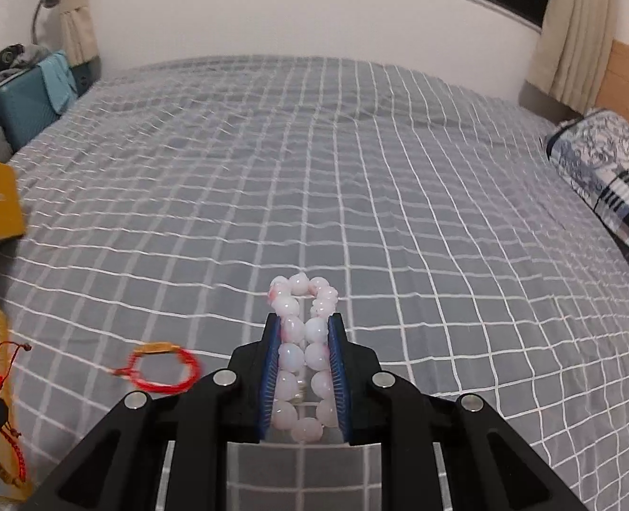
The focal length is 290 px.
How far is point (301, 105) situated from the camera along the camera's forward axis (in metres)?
0.659

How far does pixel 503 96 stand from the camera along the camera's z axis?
0.856 m

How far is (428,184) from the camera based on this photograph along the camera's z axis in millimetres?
476

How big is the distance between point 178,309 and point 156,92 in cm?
76.6

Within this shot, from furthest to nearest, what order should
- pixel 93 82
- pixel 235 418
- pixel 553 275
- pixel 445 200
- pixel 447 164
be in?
1. pixel 93 82
2. pixel 447 164
3. pixel 445 200
4. pixel 553 275
5. pixel 235 418

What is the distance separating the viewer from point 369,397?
0.071 metres

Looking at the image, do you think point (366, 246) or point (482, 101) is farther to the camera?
point (482, 101)

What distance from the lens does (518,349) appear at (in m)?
0.249

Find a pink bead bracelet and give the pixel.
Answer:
(299,298)

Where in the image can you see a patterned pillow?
(622, 199)

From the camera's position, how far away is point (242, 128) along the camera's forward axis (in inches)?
22.46

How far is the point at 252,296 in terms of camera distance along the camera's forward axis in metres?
0.279

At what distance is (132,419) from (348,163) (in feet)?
1.642

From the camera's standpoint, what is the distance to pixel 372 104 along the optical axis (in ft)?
2.224

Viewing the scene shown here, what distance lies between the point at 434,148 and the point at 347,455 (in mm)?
610

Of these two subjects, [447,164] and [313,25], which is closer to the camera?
[447,164]

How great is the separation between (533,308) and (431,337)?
0.542 ft

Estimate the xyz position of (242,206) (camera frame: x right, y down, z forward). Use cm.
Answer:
(-9.7, -6.6, 38.6)

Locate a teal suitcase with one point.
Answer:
(29, 100)

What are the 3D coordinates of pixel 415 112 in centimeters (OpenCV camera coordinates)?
(27.2, -38.0, 68.0)
